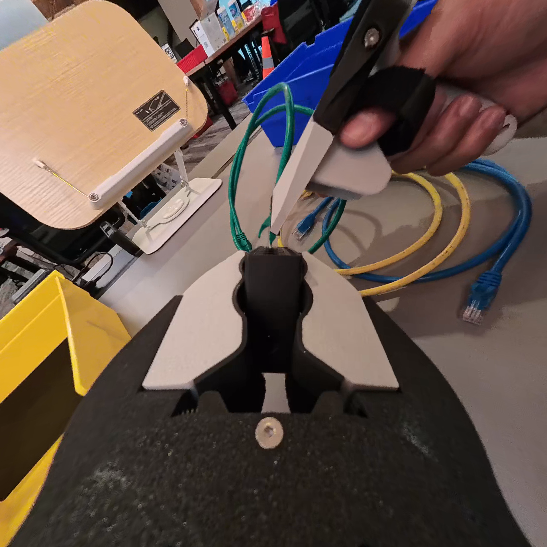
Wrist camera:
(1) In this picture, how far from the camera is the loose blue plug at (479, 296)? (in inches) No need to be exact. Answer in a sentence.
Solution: Seen from the camera, the loose blue plug at (479, 296) lies at a depth of 6 inches.
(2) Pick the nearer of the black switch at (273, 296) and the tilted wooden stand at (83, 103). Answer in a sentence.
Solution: Of the black switch at (273, 296) and the tilted wooden stand at (83, 103), the camera is closer to the black switch.
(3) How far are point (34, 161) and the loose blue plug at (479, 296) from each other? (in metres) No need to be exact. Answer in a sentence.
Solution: Measured in 3D, the distance from point (34, 161) to the loose blue plug at (479, 296) is 0.55 metres.
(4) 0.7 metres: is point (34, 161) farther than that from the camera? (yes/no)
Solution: No
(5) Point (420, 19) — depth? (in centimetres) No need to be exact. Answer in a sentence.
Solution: Relative to the camera, point (420, 19) sits at a depth of 32 centimetres.
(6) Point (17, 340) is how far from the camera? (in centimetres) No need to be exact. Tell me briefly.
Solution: The camera is separated from point (17, 340) by 31 centimetres.
